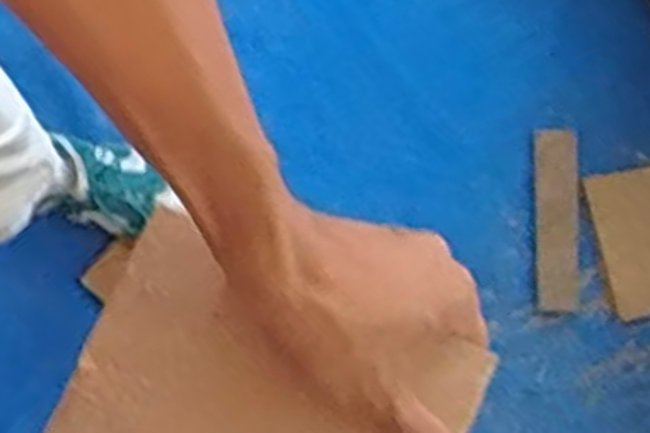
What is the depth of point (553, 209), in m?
1.181
